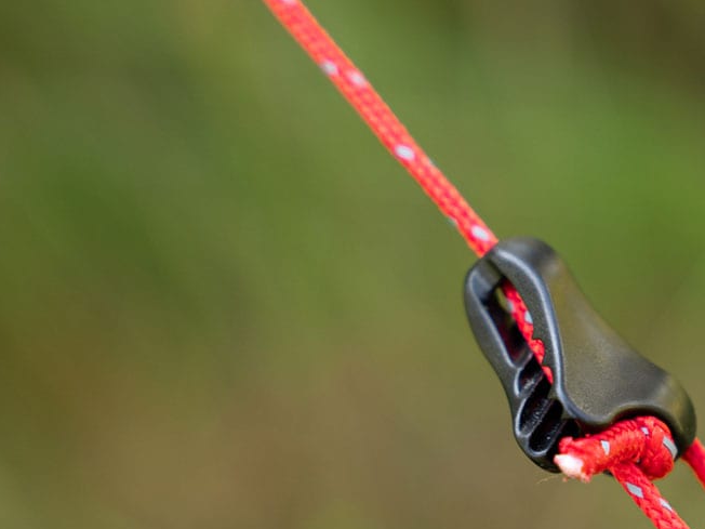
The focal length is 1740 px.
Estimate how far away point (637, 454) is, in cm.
17.4
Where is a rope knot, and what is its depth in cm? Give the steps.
Pixel: (620, 449)
Opposite edges: (554, 458), (674, 441)
Size in pixels = sqrt((674 - 554)^2 + (458 - 441)^2) = 121 px
True size: about 1.2 cm
Distance = focal length * true size / size in pixels = 1740 * 1.2 / 121 = 17.3 cm
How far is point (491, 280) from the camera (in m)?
0.181
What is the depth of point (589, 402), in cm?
17.1
